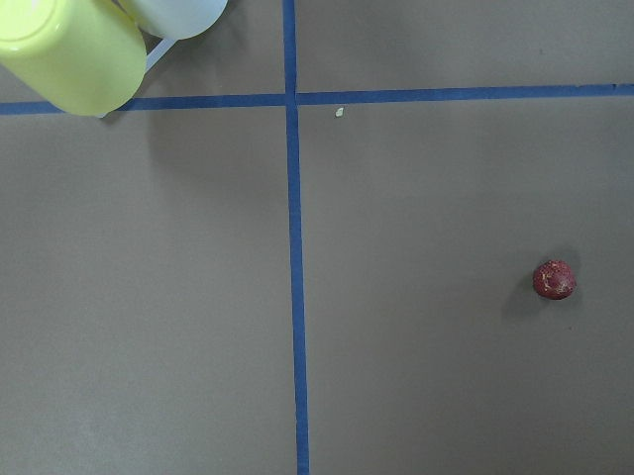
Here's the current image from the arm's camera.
(1) What distance is the point at (357, 325) from the camera at? Answer in cm. Roughly is fine. Answer in JSON.
Solution: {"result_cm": 38}
(2) Say whether the point at (317, 454) is located less than 23cm from the camera that shot this. Answer in JSON.
Solution: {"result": false}
(3) What's the depth of the point at (261, 412) in this frame? Answer in cm. Roughly is fine. Answer in JSON.
Solution: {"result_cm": 38}
